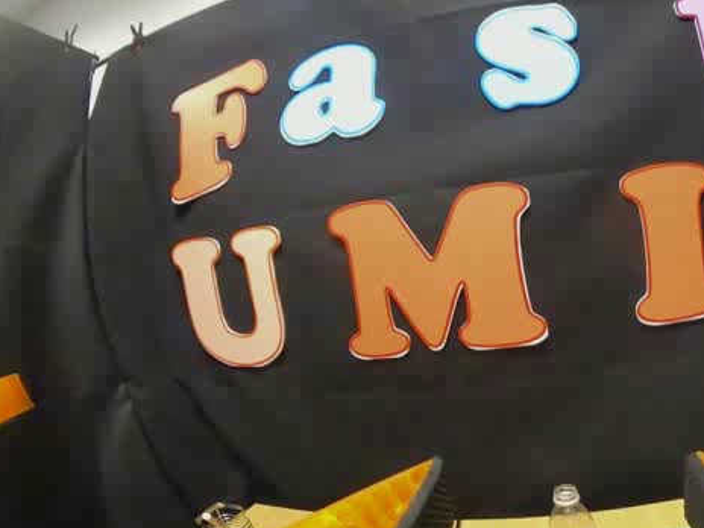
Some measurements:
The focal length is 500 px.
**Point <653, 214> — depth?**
roughly 65.6 cm

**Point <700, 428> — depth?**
roughly 61.3 cm

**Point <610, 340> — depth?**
roughly 67.9 cm

